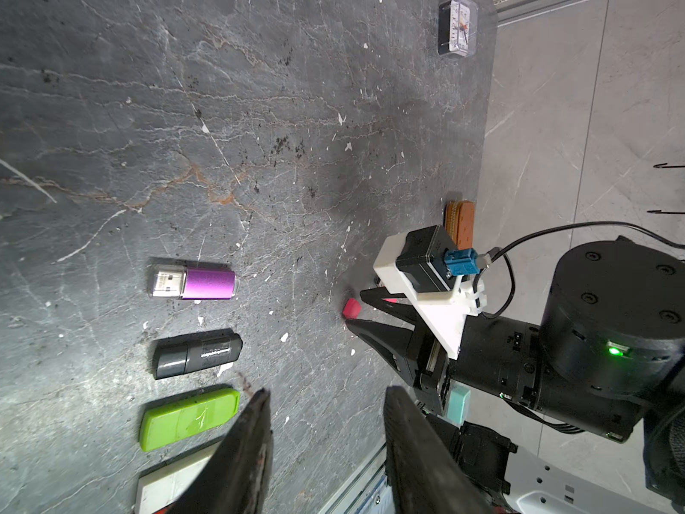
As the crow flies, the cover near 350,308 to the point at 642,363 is 20.2 cm.
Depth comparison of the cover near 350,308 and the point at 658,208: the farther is the point at 658,208.
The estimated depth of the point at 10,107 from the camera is 10.0 cm.
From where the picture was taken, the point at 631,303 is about 15.0 cm away.
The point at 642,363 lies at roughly 15.1 cm from the camera.
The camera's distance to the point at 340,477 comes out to 33.9 cm.
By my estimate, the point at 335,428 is 31.6 cm from the camera.
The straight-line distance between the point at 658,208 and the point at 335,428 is 68.1 cm.
